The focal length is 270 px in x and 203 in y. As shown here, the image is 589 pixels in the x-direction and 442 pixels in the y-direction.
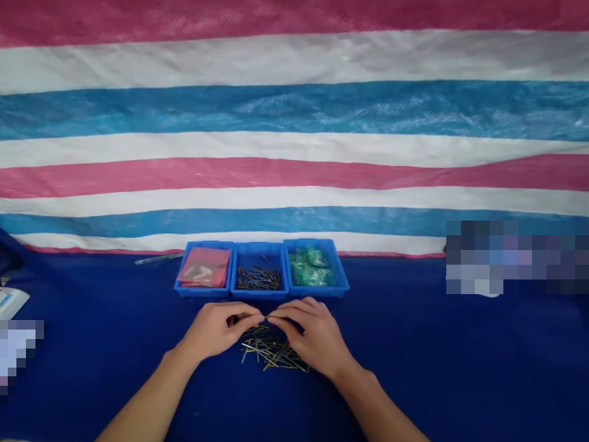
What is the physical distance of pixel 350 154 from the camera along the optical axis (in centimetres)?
43.0

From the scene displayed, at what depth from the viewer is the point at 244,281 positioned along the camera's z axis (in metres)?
0.496

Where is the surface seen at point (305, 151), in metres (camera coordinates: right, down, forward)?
(0.011, -0.136, 0.428)

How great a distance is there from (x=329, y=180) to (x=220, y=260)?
261 mm

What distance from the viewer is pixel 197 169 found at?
0.442 m

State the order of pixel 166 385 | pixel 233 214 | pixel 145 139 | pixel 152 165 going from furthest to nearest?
pixel 233 214, pixel 152 165, pixel 145 139, pixel 166 385

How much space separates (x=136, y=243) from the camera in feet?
1.668

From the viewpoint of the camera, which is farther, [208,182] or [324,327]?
[208,182]

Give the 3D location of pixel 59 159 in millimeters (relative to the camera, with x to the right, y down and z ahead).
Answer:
(-375, -134, 364)

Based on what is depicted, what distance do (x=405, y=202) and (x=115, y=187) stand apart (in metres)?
0.516

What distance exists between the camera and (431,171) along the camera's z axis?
47.6cm

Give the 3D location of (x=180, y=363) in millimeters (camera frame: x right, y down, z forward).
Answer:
(-152, 255, 327)

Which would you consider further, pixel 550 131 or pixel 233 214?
pixel 233 214

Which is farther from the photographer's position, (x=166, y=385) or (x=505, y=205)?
(x=505, y=205)

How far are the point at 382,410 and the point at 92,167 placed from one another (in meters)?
0.593

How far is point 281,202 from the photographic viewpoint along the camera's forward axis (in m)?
0.521

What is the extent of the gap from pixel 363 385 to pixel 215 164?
17.84 inches

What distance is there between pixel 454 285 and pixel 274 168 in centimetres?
37.5

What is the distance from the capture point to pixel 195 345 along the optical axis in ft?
1.126

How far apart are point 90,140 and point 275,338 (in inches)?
19.72

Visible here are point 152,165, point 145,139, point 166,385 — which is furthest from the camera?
point 152,165

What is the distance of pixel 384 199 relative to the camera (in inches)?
21.29

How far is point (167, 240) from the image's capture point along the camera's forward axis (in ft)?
1.703
